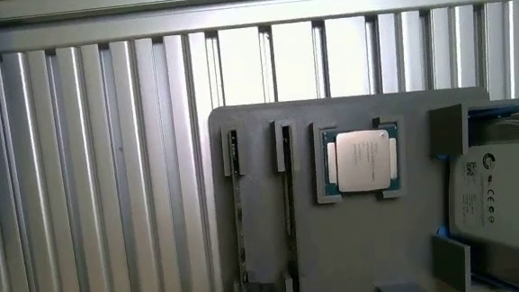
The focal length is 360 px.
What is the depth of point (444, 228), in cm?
26.5
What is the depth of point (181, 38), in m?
0.264
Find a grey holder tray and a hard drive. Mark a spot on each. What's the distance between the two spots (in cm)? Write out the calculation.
Grey holder tray: pixel (358, 242), depth ~ 26.7 cm
Hard drive: pixel (487, 196), depth ~ 22.0 cm
Offset across the image ~ 7.4 cm
Depth offset = 26.7 - 22.0 = 4.7 cm
Total distance = sqrt(offset across the image**2 + depth offset**2) = sqrt(7.4**2 + 4.7**2) = 8.8 cm
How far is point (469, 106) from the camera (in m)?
0.221
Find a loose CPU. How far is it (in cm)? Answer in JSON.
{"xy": [362, 161], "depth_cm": 24.9}
